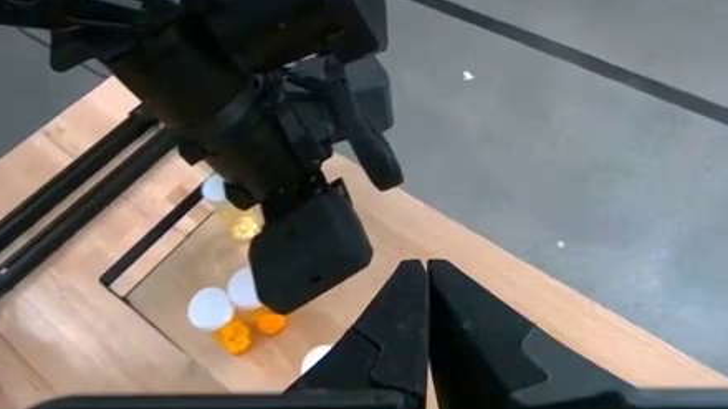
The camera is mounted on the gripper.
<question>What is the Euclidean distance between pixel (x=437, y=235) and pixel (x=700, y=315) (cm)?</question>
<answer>124cm.</answer>
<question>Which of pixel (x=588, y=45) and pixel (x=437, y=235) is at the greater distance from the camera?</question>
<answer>Pixel (x=588, y=45).</answer>
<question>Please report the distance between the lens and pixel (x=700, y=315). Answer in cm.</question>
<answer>133cm.</answer>
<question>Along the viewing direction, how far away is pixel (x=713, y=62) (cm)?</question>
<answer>177cm.</answer>
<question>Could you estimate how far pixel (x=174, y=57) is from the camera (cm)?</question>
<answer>25cm.</answer>
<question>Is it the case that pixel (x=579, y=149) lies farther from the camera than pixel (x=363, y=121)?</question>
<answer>Yes.</answer>
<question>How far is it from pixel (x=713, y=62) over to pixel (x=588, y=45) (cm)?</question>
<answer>41cm.</answer>
